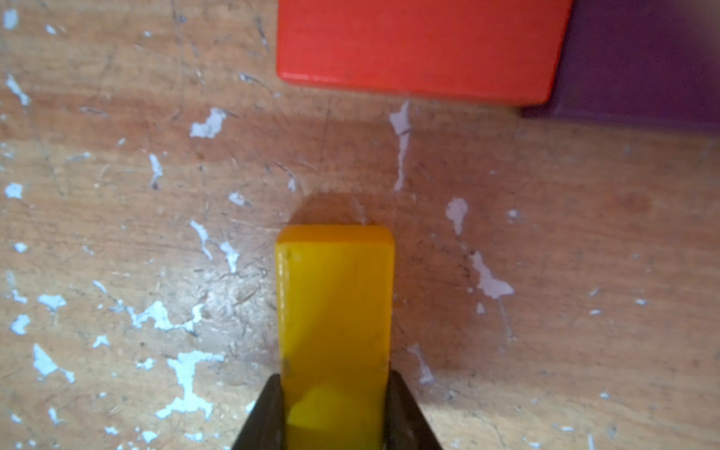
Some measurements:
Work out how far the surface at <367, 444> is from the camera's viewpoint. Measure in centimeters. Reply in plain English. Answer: Looking through the camera, the surface at <367, 444> is about 8.7 centimeters away.
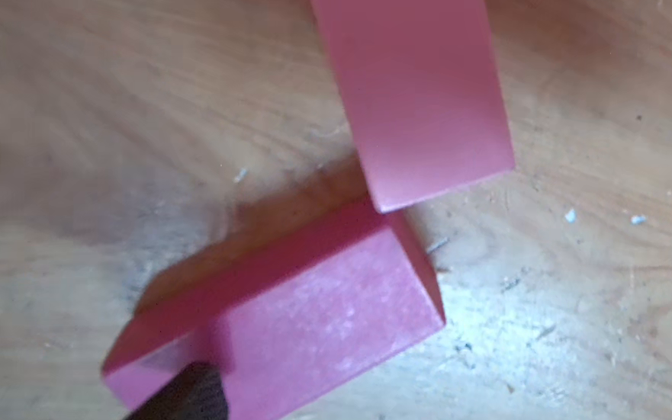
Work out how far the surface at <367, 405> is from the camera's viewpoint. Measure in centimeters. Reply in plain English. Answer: Looking through the camera, the surface at <367, 405> is about 14.0 centimeters away.
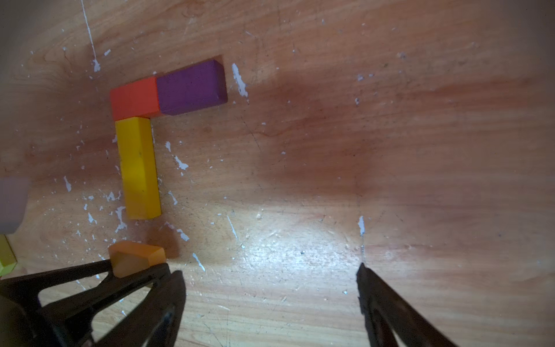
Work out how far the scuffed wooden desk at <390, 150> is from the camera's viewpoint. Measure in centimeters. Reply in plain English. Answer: Looking through the camera, the scuffed wooden desk at <390, 150> is about 13.0 centimeters away.
